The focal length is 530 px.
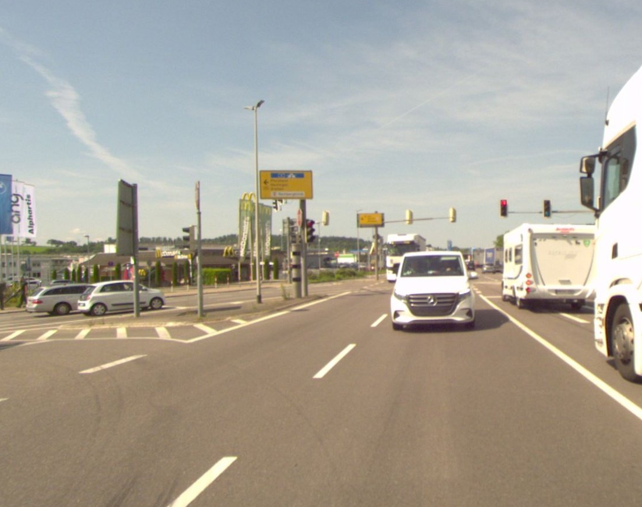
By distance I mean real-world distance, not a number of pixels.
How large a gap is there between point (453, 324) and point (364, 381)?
259 inches

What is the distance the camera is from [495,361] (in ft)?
26.9

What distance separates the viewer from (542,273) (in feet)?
46.7

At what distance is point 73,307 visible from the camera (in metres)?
29.0

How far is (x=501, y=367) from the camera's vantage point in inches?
308

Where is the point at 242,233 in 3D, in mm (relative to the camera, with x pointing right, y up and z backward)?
(-7677, 2111, -60822)

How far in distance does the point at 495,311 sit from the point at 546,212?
68.7 ft

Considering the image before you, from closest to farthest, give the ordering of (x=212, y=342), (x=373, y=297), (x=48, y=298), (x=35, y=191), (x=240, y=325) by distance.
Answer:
(x=212, y=342) < (x=240, y=325) < (x=373, y=297) < (x=48, y=298) < (x=35, y=191)

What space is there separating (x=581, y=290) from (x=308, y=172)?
15757 millimetres

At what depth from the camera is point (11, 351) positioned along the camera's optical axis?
15575 mm

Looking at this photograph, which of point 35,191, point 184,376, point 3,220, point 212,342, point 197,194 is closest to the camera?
point 184,376

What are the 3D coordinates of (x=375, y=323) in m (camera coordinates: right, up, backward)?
(1.63, -1.98, -14.75)

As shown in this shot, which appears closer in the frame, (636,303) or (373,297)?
(636,303)

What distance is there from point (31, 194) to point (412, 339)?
36750 mm

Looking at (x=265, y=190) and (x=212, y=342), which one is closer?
(x=212, y=342)

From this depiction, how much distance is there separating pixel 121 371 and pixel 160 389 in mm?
2034

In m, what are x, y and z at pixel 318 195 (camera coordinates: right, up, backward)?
(0.15, 2.83, -26.93)

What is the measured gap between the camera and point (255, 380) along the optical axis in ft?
27.4

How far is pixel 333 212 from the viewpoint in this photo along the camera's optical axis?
162 feet

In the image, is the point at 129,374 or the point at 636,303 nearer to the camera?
the point at 636,303

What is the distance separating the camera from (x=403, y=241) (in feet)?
139

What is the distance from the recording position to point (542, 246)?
1428 centimetres

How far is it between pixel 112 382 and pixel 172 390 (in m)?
1.33
